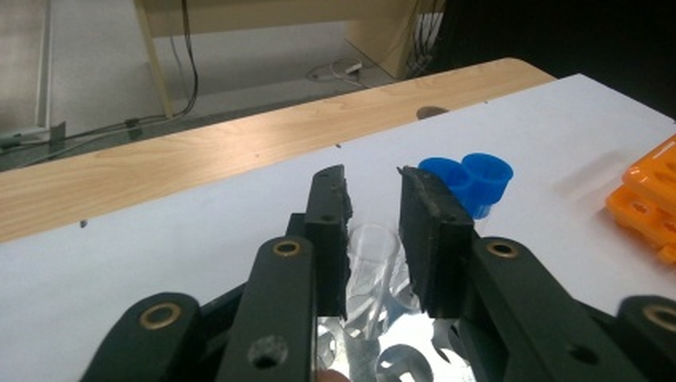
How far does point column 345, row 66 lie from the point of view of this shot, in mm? 1919mm
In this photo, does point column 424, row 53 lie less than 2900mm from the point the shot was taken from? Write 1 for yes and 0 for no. 1
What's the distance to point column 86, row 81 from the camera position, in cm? 159.8cm
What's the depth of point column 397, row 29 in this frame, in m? 1.705m
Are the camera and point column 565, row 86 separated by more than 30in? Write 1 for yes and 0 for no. 0
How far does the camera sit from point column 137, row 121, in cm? 141.9cm
